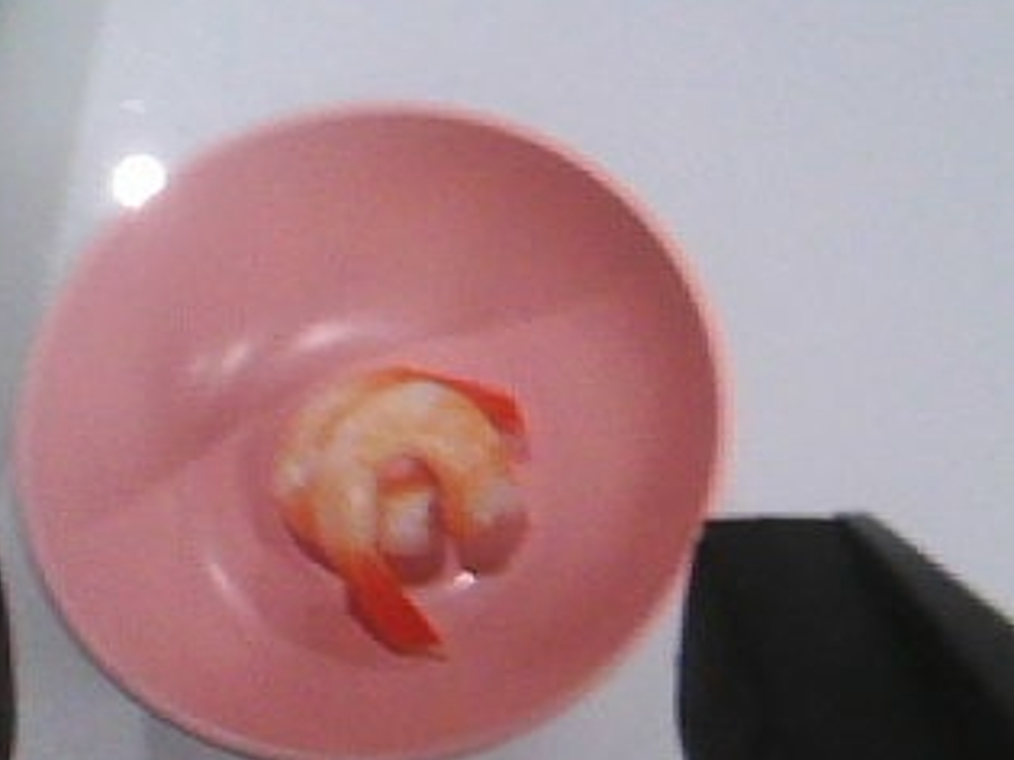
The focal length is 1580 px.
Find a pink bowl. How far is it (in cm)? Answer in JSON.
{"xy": [336, 239], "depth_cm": 34.1}
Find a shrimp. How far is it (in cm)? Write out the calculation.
Pixel: (400, 455)
Endpoints: (299, 410), (503, 561)
Span in pixels = sqrt((503 - 299)^2 + (561 - 410)^2) = 254 px
True span ≈ 5.4 cm
Depth = focal length * true span / span in pixels = 1580 * 5.4 / 254 = 33.6 cm
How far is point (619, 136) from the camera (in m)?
0.38
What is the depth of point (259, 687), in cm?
30.3
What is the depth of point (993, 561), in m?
0.33
